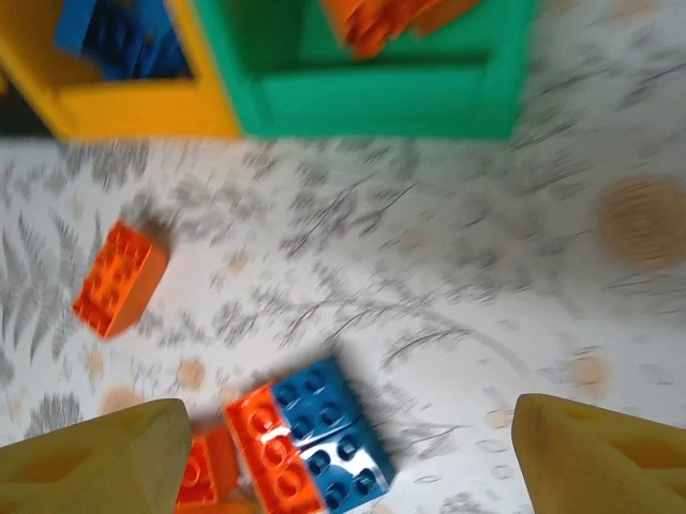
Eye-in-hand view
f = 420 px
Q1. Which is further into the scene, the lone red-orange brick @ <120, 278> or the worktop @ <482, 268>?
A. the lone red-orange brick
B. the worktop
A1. A. the lone red-orange brick

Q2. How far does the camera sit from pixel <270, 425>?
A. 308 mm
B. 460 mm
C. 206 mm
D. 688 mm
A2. C. 206 mm

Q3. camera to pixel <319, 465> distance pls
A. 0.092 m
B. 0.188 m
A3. B. 0.188 m

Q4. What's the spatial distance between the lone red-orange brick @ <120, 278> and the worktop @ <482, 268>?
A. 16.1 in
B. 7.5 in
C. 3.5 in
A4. B. 7.5 in

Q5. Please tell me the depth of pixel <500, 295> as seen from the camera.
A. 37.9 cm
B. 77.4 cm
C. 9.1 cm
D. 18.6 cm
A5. D. 18.6 cm

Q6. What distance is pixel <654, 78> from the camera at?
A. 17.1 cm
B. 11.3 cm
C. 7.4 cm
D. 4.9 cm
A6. A. 17.1 cm

